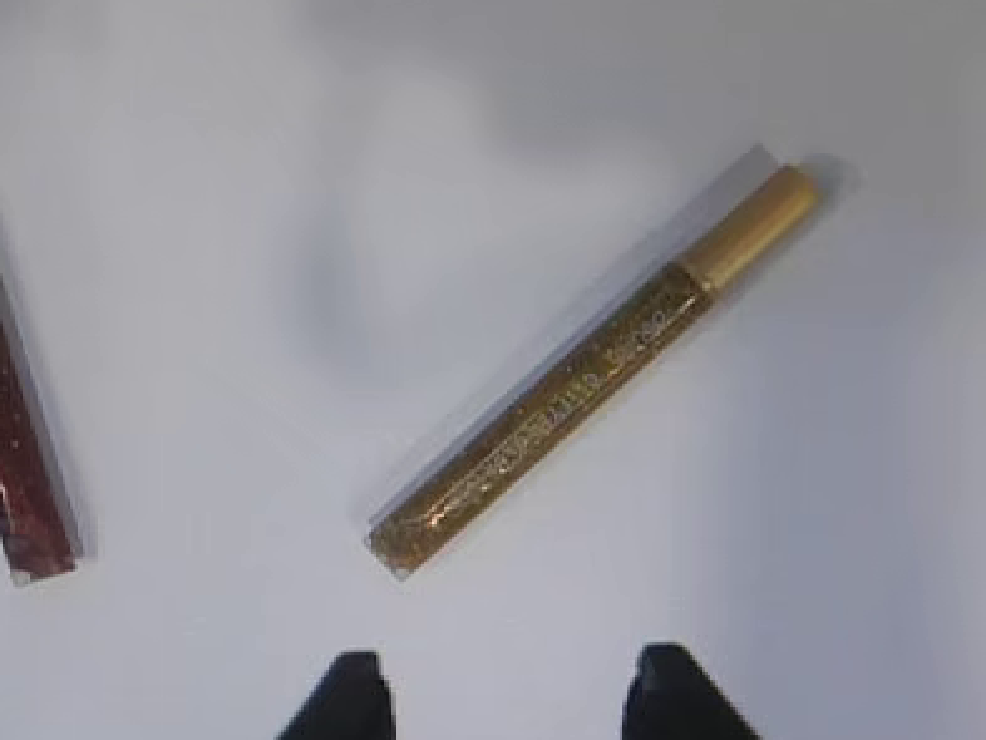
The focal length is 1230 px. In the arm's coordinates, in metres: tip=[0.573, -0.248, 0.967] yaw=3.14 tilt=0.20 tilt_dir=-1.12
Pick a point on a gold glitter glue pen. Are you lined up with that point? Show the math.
Gold glitter glue pen: pixel (648, 322)
Going straight down, the gripper lands at: (550, 352)
Gap right in the picture ~ 0.023 m
Gap up in the picture ~ 0.009 m
Picture right, in the arm's axes = (cos(yaw), sin(yaw)) = (cos(3.14), sin(3.14)) = (-1.000, 0.002)
Picture up, in the arm's axes = (-sin(yaw), cos(yaw)) = (-0.002, -1.000)
Move = gap right * picture right + gap up * picture up = 0.023 * (-1.000, 0.002) + 0.009 * (-0.002, -1.000) = (-0.023, -0.009) m
Target = tip + move = (0.573, -0.248) + (-0.023, -0.009) = (0.550, -0.257) m
Distance to move = sqrt((-0.023)**2 + (-0.009)**2) = 0.025 m
Lined up (within 0.02 m)? 0.025 >= 0.02, so no
